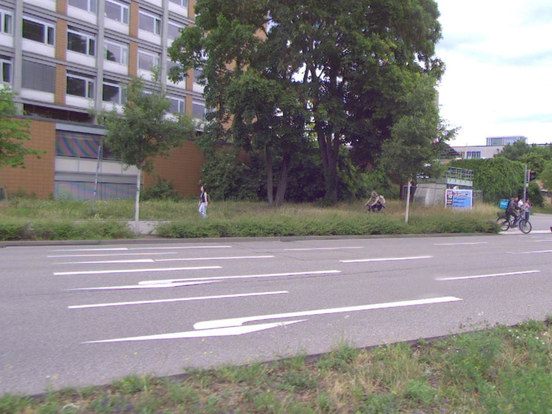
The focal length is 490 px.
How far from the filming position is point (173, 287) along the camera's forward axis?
7.48 m

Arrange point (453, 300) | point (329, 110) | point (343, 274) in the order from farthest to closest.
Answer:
point (329, 110), point (343, 274), point (453, 300)

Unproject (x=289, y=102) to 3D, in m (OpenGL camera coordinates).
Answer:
(0.64, 4.64, -22.42)

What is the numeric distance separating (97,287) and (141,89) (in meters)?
9.82

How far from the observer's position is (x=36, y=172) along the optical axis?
1120 inches

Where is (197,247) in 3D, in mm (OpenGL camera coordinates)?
(-2194, -1085, -13739)

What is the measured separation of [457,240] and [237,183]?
68.5 feet

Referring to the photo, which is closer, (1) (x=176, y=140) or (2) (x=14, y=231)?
(2) (x=14, y=231)

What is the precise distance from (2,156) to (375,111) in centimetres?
1769

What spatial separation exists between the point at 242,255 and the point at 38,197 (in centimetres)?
1787

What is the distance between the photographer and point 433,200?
122 feet

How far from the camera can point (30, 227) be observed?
1477 cm

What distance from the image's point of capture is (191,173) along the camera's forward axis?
36.2m

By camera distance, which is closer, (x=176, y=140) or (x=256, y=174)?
(x=176, y=140)

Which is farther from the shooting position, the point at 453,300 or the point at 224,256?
the point at 224,256

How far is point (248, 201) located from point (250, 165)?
23.0 ft

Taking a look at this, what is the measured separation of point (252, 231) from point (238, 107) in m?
9.43

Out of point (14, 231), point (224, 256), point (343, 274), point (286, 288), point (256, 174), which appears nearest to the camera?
point (286, 288)

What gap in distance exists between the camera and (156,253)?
11932 millimetres

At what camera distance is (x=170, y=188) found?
109ft

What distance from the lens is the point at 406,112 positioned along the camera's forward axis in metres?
24.4

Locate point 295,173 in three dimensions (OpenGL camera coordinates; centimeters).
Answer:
(157, 259, -3889)

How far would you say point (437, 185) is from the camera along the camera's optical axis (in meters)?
36.9
